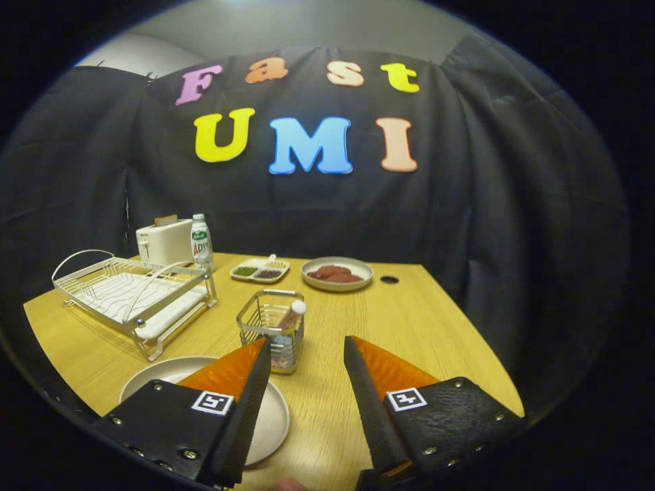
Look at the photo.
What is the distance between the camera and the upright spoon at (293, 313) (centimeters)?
around 21.3 centimeters

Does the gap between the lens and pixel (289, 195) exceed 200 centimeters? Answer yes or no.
no

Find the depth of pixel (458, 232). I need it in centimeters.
around 88.2 centimeters

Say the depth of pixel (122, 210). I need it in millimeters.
around 824 millimeters

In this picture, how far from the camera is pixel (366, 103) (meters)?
around 0.810 meters

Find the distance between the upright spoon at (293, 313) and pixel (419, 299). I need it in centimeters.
around 39.3 centimeters

